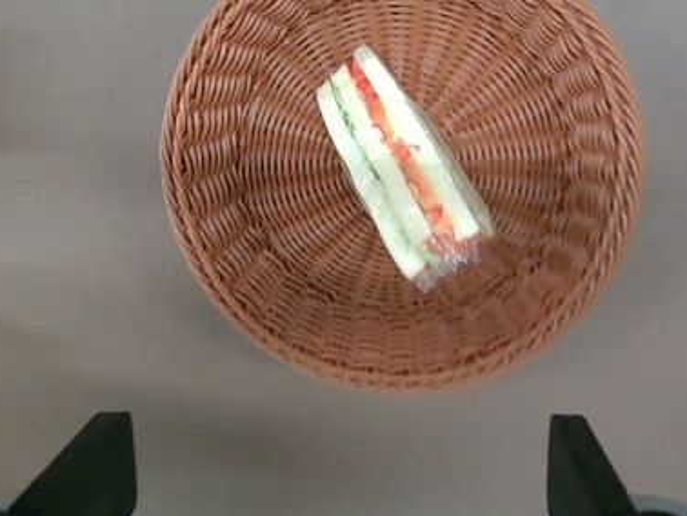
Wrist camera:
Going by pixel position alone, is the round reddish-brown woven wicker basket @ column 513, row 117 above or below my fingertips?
above
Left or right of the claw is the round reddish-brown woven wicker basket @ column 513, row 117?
right
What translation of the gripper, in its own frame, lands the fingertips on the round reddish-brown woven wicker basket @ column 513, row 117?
right by 3.5 inches, up by 2.2 inches, forward by 12.2 inches
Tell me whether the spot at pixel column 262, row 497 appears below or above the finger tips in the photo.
below
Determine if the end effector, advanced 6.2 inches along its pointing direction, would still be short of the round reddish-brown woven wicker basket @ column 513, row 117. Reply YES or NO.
YES
